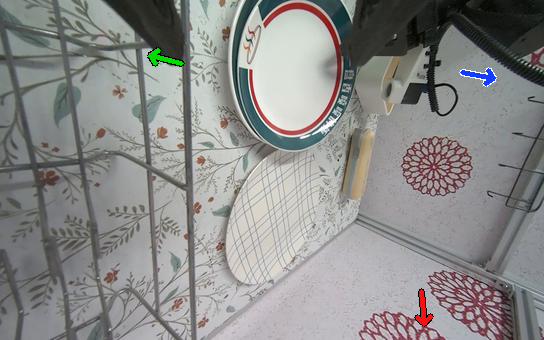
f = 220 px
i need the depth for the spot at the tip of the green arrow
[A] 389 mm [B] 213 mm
B
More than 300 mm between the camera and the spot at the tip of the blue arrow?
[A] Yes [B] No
A
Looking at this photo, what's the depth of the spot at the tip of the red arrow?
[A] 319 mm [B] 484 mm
B
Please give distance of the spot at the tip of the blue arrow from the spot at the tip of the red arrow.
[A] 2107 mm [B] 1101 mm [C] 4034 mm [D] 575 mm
D
